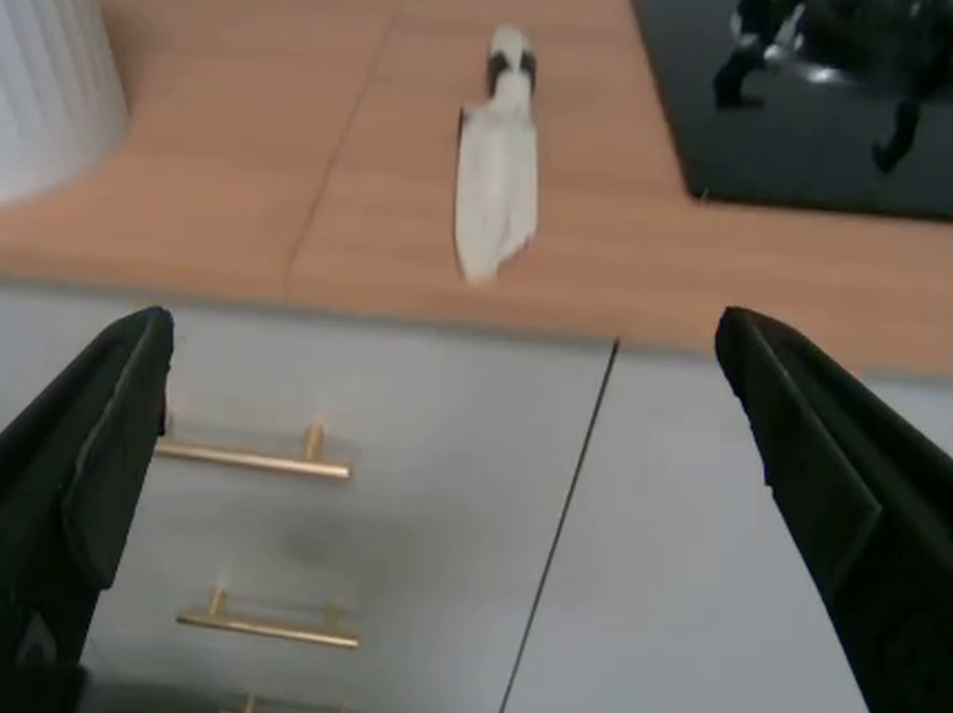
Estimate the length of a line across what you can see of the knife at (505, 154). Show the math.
Real size ≈ 4.2 cm
Opposite edges: (458, 154), (538, 154)
Apparent size = 538 − 458 = 80 px
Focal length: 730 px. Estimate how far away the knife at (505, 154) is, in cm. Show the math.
Distance = focal length × real size / apparent size = 730 × 4.2 / 80 = 38.3 cm
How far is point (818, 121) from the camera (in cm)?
44.3
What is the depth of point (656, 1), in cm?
58.0
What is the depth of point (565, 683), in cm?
75.5
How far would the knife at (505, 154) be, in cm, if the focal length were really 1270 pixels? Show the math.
Distance = focal length × real size / apparent size = 1270 × 4.2 / 80 = 66.7 cm
